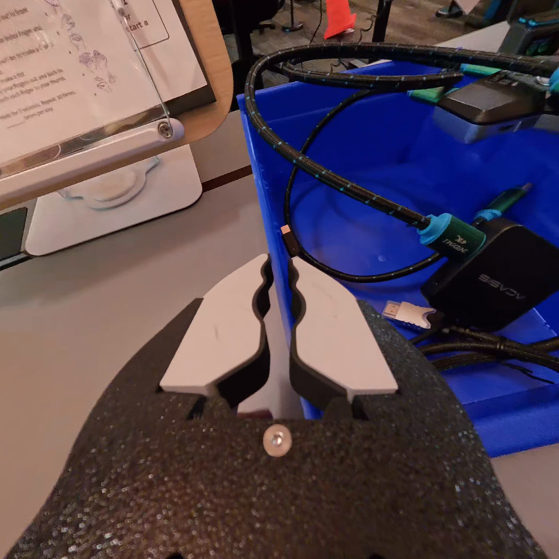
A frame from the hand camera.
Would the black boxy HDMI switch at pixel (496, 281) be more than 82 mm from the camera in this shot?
Yes
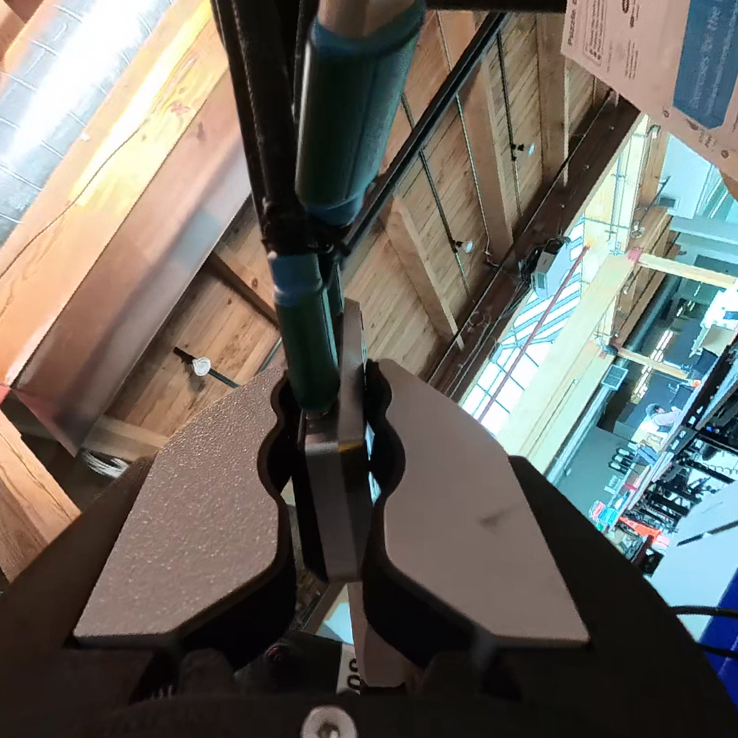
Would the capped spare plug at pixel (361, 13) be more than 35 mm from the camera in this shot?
Yes
